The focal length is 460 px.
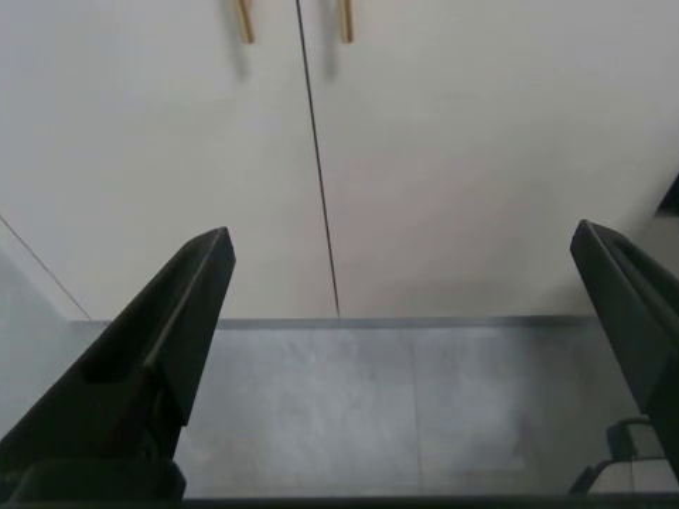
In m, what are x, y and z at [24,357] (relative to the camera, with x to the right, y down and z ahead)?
(-0.458, 0.150, 0.688)

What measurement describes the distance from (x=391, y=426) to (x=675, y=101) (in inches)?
23.16

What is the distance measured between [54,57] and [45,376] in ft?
1.728

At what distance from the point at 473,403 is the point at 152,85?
0.650 metres

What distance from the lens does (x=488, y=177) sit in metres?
0.491

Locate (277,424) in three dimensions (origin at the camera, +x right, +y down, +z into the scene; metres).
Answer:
(-0.101, 0.282, 0.760)

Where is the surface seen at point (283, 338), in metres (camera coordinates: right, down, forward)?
(-0.105, 0.159, 0.876)

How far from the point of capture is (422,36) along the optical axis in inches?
14.63

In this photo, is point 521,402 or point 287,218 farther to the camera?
point 521,402

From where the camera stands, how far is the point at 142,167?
502 mm

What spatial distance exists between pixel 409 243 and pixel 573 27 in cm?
30.1

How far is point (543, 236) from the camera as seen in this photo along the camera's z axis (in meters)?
0.563

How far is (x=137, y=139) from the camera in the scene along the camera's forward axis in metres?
0.473

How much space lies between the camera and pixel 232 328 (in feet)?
2.935

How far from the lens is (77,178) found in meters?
0.520

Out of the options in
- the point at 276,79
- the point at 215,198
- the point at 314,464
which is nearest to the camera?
the point at 276,79

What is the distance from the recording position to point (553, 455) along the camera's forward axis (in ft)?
2.213

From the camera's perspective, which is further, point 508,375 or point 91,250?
point 508,375

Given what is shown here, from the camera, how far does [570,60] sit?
38.1cm

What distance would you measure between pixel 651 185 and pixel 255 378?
2.212 ft

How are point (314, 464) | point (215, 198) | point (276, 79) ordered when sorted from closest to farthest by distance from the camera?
point (276, 79) → point (215, 198) → point (314, 464)

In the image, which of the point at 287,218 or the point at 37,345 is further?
the point at 37,345

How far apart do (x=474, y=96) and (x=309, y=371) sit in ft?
1.874
